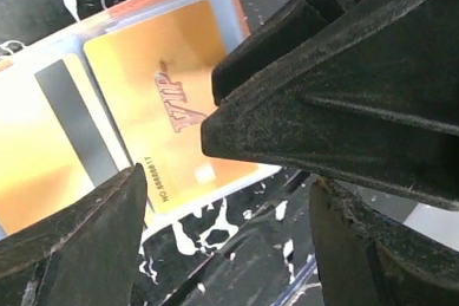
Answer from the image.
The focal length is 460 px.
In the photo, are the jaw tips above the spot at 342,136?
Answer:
No.
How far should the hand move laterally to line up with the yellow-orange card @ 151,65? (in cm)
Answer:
Looks like 3.2 cm to the left.
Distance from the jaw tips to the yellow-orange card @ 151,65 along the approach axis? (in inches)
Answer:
About 2.3 in along the axis.
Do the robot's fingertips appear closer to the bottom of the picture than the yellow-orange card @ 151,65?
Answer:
Yes.
